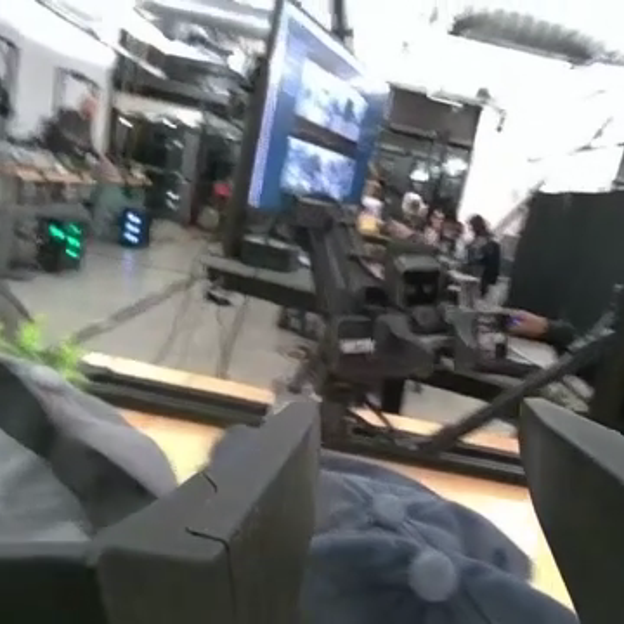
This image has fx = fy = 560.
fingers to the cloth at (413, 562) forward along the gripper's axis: 54mm.
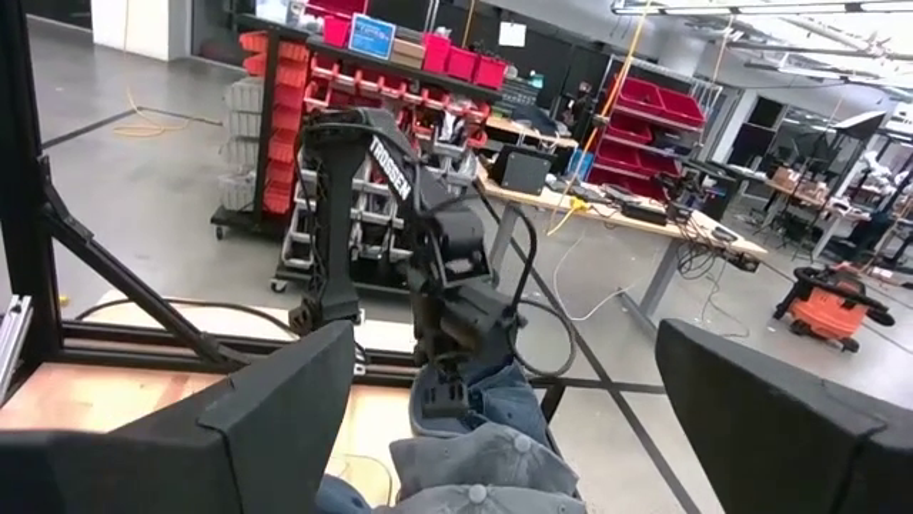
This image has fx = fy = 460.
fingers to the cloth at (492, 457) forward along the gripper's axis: 244mm.
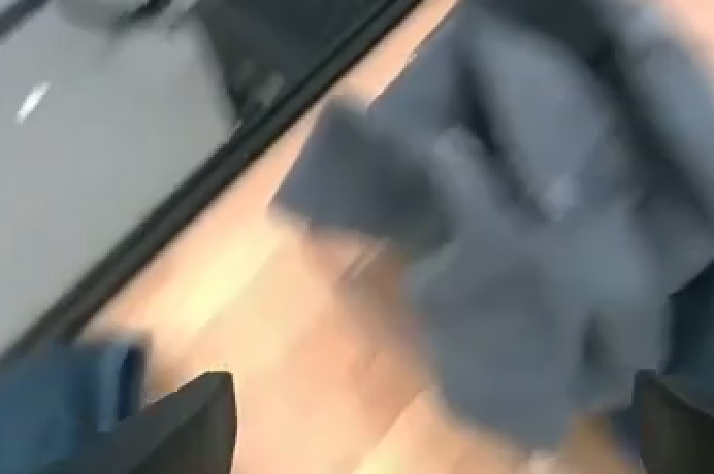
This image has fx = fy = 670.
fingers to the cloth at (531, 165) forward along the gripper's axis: 202mm.
